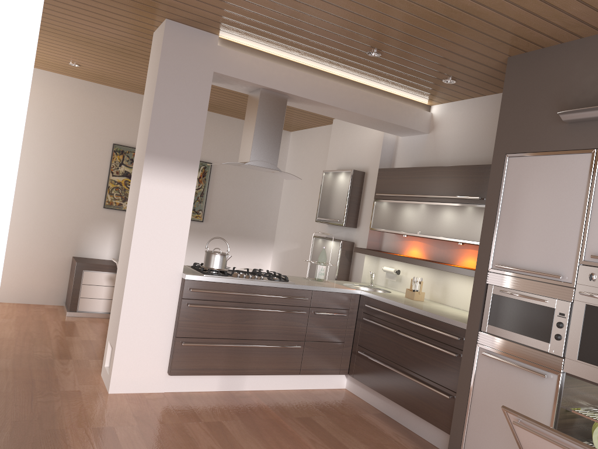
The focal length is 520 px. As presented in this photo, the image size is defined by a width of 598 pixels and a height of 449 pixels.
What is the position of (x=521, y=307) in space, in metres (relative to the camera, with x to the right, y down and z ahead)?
(1.33, 0.49, 3.09)

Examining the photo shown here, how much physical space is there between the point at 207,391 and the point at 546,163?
9.54 ft

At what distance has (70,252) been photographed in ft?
20.4

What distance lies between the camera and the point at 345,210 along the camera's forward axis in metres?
5.40

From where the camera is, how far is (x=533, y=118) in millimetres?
3190

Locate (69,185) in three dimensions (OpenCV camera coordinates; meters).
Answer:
(-2.73, -0.46, 6.16)

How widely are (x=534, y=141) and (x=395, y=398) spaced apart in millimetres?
2141

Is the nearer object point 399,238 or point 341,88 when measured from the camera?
point 341,88

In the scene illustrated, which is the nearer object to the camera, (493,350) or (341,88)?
(493,350)

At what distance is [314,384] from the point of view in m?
4.50

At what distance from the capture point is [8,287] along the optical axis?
5.94 m

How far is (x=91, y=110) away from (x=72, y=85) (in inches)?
13.7

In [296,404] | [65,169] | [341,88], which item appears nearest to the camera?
[296,404]

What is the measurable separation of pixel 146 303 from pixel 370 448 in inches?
73.1

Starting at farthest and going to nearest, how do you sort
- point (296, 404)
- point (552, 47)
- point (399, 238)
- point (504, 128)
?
point (399, 238) > point (296, 404) > point (504, 128) > point (552, 47)

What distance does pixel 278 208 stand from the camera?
748 cm

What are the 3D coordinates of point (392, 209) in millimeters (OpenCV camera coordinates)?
(857, -141, 4733)

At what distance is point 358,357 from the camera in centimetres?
447

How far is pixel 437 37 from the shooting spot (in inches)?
129

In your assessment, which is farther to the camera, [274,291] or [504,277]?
[274,291]

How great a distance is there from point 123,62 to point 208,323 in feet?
9.15

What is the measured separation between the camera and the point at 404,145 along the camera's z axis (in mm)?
5197

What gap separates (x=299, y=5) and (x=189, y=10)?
83 cm
